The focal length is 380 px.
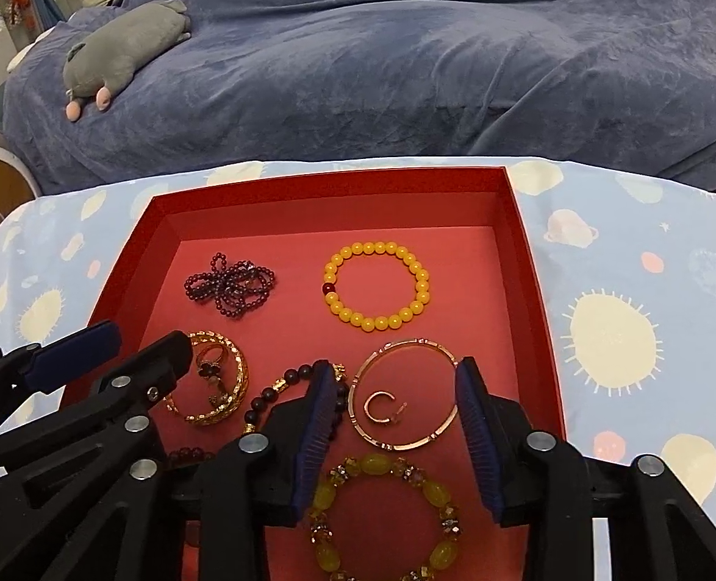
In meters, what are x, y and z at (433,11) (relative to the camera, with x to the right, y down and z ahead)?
(0.149, -0.607, 0.646)

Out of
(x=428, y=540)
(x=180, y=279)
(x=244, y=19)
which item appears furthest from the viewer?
(x=244, y=19)

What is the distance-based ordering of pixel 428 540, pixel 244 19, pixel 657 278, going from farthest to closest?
1. pixel 244 19
2. pixel 657 278
3. pixel 428 540

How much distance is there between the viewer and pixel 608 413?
15.5 centimetres

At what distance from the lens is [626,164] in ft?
1.930

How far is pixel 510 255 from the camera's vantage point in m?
0.192

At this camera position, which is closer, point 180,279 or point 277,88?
point 180,279

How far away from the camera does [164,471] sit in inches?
2.68

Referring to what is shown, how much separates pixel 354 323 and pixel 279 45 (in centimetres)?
71.0

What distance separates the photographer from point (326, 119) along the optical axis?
0.652 m

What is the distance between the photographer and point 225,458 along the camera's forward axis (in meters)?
0.072

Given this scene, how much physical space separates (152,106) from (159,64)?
18.2 centimetres

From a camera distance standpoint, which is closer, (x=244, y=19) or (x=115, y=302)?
(x=115, y=302)

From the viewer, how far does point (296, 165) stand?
1.009ft

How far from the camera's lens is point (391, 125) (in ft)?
2.128

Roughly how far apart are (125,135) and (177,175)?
59.3cm

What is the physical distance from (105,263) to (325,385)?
0.283 m

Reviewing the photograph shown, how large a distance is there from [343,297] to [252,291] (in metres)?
0.057

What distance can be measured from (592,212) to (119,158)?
0.969 metres

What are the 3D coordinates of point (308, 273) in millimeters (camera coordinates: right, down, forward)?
(-31, -10, 235)

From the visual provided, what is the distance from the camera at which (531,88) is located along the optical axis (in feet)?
1.781

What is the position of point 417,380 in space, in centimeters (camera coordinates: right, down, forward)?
(2.9, 4.6, 18.6)

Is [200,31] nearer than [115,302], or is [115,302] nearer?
[115,302]
